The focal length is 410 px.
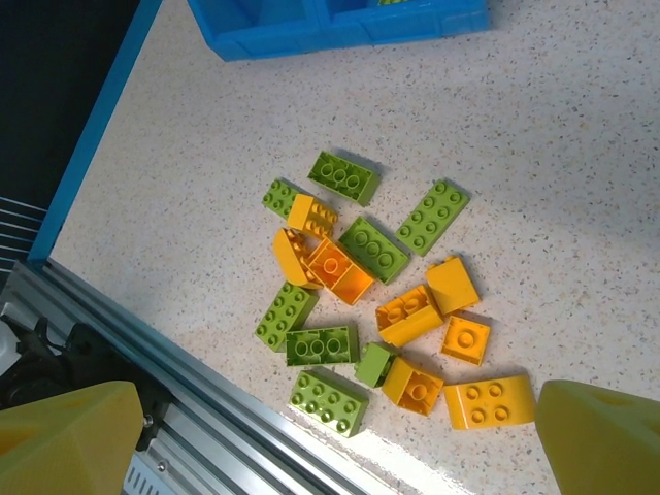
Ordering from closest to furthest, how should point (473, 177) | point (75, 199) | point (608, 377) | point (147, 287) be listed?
point (608, 377) < point (473, 177) < point (147, 287) < point (75, 199)

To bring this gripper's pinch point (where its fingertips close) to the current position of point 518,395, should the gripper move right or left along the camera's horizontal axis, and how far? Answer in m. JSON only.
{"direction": "right", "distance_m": 0.131}

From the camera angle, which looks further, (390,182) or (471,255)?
(390,182)

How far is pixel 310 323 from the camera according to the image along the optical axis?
388 millimetres

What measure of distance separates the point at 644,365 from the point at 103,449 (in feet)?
1.054

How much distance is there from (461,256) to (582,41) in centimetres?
20.5

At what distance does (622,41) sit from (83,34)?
0.711 meters

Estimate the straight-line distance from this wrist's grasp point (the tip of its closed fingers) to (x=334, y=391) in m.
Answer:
0.263

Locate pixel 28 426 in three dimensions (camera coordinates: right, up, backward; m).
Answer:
(-0.053, -0.031, -0.070)

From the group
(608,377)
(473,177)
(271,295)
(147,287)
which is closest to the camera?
(608,377)

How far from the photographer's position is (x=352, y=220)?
39.2 centimetres

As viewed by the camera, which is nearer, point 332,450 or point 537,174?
point 537,174

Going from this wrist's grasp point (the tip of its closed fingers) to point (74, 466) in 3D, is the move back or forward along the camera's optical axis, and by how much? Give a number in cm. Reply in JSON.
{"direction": "back", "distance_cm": 2.1}

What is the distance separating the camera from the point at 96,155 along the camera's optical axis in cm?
61.4

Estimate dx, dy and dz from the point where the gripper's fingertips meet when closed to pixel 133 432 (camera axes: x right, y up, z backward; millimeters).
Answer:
(-47, -7, 1)

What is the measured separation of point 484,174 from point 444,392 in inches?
7.22

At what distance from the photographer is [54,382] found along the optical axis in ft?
1.287

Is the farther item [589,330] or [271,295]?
[271,295]

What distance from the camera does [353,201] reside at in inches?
14.88

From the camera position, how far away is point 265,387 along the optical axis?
1.295 ft

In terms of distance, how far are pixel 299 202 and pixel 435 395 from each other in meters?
0.199

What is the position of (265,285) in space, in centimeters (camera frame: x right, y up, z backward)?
(-6.9, -3.5, -42.1)

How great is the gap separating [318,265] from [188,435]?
239 millimetres

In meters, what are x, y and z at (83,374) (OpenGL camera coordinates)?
(-0.266, -0.132, -0.427)

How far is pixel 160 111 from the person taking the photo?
1.856 ft

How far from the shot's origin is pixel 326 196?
0.412m

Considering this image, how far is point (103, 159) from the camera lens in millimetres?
602
